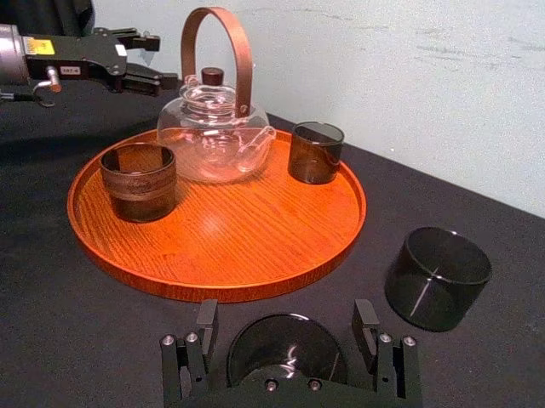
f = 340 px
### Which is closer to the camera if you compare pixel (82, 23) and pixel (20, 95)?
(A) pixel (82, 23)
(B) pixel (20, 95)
(B)

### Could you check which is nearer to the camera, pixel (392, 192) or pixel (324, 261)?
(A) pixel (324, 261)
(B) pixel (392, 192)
(A)

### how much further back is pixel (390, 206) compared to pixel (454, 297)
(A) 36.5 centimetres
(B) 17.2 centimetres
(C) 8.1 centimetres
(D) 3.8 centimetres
(B)

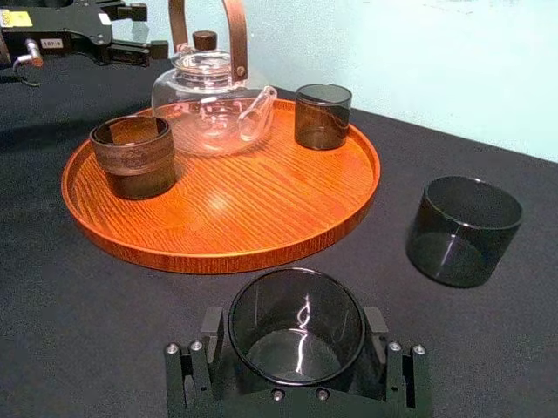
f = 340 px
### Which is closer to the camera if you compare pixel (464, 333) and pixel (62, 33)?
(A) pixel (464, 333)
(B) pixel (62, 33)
(A)

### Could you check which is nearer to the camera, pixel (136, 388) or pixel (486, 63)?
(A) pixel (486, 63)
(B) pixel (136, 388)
(B)

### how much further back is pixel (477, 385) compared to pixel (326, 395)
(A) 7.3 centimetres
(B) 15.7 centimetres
(A)

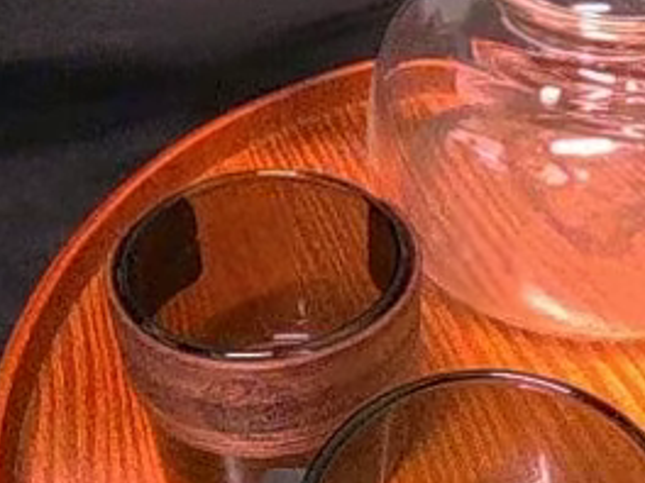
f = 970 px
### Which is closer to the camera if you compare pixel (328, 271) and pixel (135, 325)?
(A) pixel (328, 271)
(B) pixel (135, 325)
(B)

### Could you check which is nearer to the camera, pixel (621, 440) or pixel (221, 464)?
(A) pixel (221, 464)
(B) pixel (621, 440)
(B)

